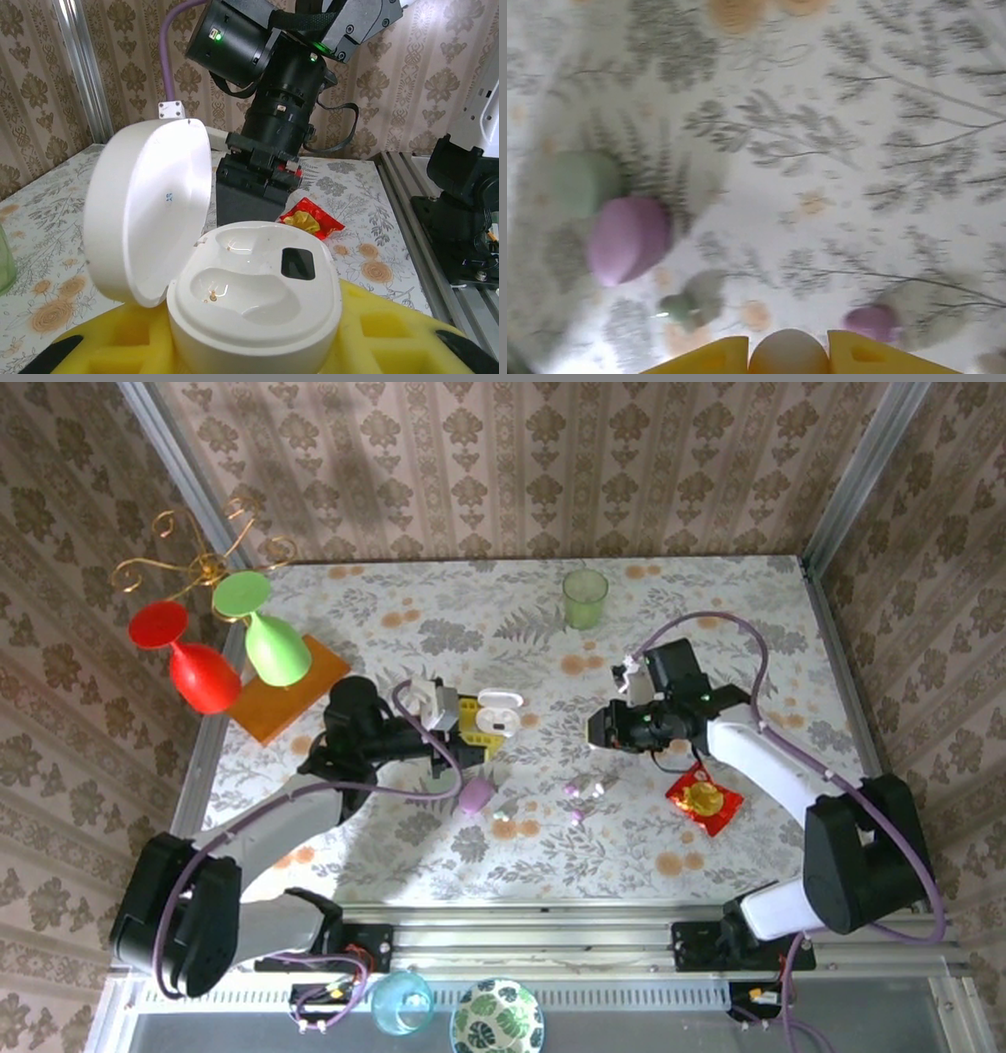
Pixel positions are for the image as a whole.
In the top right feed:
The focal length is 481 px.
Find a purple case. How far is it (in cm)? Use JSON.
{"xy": [627, 239], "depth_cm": 26.3}
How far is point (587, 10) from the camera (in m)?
0.32
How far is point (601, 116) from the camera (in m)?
0.32
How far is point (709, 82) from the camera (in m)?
0.25
